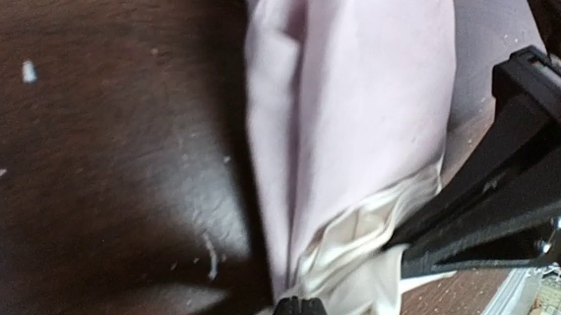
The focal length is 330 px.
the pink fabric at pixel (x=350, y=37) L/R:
right
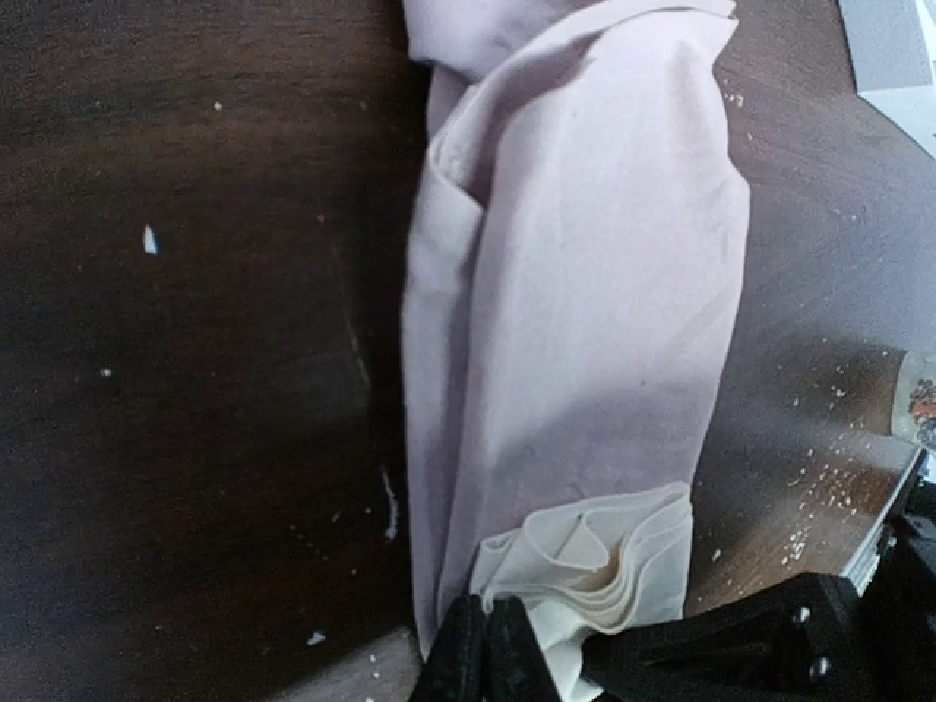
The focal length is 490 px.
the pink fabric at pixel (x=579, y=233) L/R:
right
